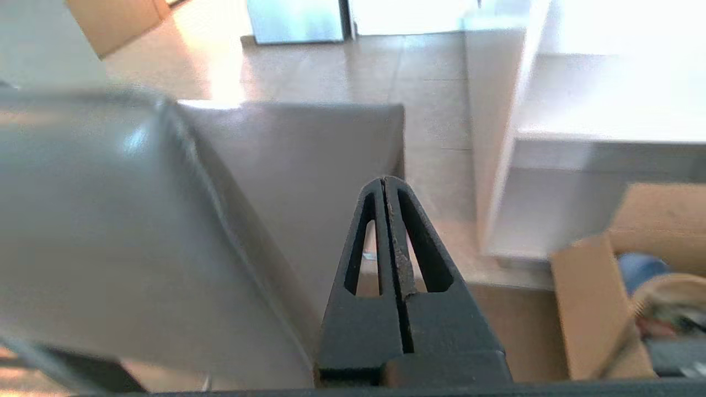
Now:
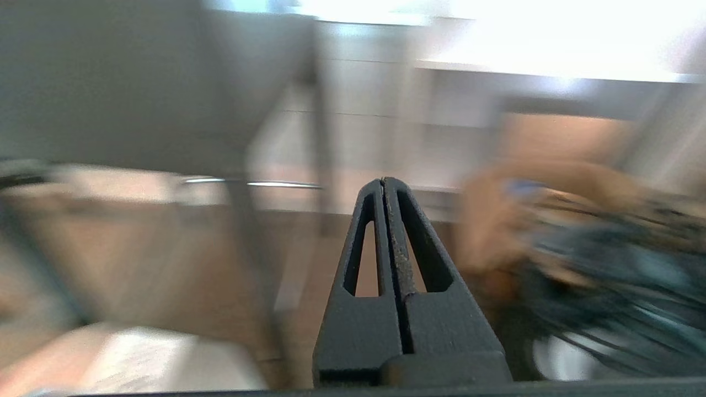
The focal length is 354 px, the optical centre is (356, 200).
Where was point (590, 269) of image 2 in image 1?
out of view
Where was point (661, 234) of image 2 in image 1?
out of view
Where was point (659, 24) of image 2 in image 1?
out of view
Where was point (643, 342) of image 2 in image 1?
out of view
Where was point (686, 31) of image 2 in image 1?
out of view
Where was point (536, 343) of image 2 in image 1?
out of view
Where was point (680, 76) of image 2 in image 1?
out of view
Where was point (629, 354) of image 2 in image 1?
out of view
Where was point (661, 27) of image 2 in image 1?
out of view
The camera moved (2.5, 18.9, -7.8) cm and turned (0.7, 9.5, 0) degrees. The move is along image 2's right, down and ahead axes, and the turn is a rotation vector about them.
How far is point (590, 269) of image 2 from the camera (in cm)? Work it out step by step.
In image 1: out of view, so can't triangulate
Depth ≈ 54.2 cm
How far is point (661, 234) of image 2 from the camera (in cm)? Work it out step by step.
In image 1: out of view, so can't triangulate
Depth ≈ 59.8 cm
